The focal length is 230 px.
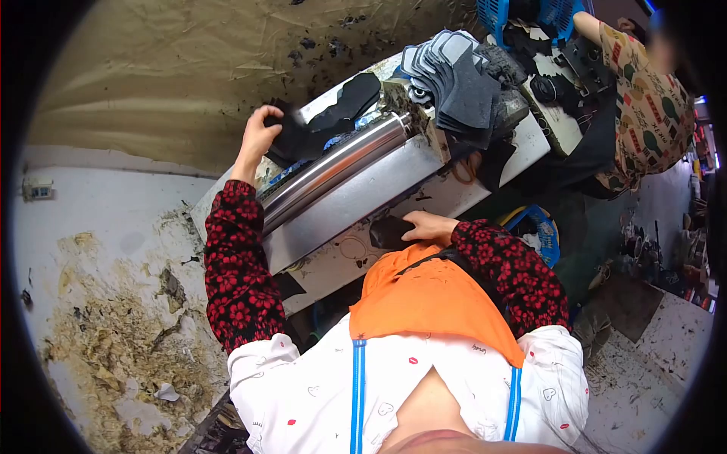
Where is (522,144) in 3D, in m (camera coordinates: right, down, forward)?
(0.472, -0.264, 0.577)

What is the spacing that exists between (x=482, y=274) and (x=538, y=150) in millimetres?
517

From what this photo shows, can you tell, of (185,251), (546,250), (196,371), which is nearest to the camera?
(196,371)

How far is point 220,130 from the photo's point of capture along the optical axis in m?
0.683

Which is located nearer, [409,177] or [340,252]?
[409,177]

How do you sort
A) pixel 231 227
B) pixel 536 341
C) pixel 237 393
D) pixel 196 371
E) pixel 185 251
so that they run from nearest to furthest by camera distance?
pixel 237 393, pixel 536 341, pixel 231 227, pixel 196 371, pixel 185 251

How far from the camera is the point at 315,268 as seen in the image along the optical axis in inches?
26.00

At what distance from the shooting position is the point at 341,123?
57.0 centimetres

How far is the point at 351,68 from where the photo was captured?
32.43 inches

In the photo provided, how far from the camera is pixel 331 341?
25.0cm

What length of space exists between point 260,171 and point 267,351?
55.8 centimetres

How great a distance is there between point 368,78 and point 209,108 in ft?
1.726

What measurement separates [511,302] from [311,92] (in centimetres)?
99.4

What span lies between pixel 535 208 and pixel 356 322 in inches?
48.41

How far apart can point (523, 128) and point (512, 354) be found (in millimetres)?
676

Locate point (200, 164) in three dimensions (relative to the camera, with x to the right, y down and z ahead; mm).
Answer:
(-736, -277, 782)

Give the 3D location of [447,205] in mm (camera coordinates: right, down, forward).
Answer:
(214, -64, 620)

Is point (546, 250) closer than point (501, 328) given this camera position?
No

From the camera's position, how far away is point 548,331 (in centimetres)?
21.0

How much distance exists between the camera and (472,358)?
0.639 ft

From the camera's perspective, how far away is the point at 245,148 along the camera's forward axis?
0.348 m

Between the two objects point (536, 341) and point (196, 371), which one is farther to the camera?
point (196, 371)

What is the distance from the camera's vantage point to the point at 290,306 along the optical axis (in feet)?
2.242
